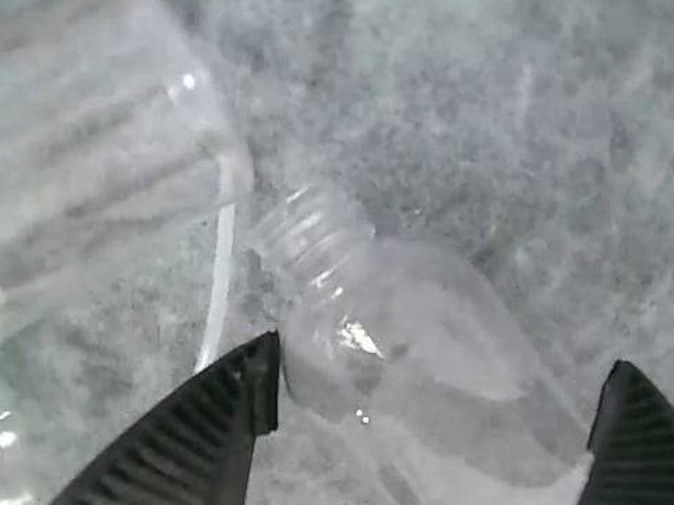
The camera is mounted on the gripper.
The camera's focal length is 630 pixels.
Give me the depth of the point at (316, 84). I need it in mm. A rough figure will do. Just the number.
124

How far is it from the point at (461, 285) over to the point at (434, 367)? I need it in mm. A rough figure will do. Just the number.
19

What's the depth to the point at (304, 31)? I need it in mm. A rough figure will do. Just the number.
122

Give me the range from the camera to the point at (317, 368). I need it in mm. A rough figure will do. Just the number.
131

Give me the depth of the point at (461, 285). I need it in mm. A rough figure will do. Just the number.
135

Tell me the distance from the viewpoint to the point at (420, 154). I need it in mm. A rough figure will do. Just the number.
129

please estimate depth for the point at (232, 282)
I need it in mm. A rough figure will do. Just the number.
133

